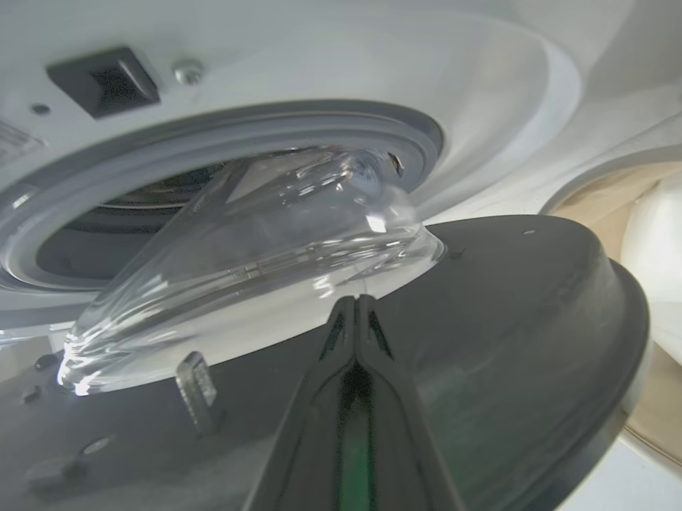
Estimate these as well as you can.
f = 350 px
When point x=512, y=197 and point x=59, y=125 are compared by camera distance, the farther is point x=512, y=197.
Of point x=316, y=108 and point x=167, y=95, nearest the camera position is point x=167, y=95.
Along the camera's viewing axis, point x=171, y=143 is 6.0 inches out.
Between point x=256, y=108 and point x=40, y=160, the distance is 3.6 inches.
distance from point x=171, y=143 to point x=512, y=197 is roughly 14.0 inches
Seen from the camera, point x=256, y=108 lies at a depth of 5.4 inches.
